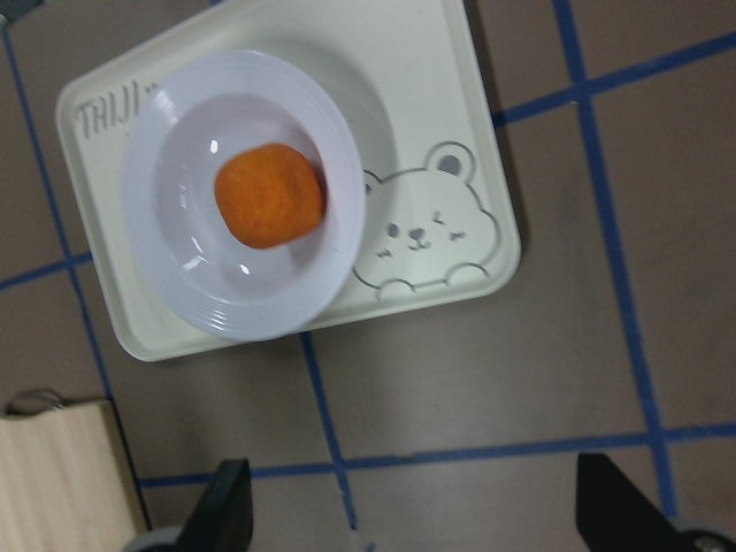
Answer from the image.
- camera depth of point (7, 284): 22.3 inches
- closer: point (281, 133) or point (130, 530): point (281, 133)
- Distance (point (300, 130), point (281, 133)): 0.9 inches
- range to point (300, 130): 15.7 inches
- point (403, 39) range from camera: 14.6 inches
